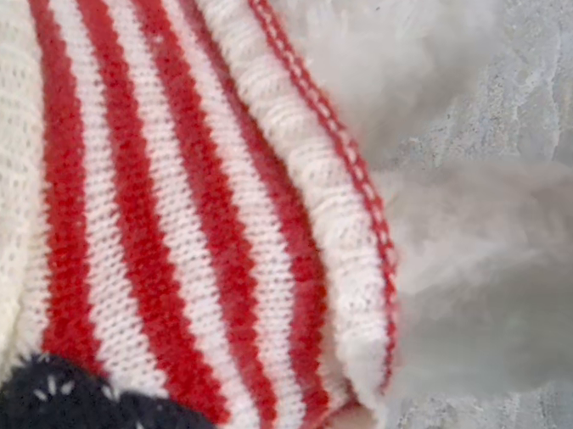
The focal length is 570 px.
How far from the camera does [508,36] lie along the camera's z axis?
0.395m

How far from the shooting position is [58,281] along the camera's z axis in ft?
0.289

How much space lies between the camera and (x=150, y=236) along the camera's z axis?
0.327 feet

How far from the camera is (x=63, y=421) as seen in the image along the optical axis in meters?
0.077

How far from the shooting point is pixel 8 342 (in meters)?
0.081

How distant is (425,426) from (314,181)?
0.566 ft

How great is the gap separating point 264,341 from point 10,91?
2.46 inches

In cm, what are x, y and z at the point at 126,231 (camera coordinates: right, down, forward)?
(-2.8, 0.3, 9.8)

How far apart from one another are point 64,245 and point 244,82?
55mm

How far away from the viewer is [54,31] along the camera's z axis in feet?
0.375

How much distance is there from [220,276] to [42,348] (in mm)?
34

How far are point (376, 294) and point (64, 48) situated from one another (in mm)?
77

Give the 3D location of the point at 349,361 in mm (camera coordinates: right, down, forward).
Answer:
(12, 29, 119)

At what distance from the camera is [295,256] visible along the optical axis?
11.2 cm

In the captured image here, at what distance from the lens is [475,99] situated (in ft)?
1.168

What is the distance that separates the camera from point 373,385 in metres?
0.123

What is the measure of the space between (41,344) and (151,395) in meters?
0.019

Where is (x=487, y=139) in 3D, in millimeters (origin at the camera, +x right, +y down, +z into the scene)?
(101, -32, 350)
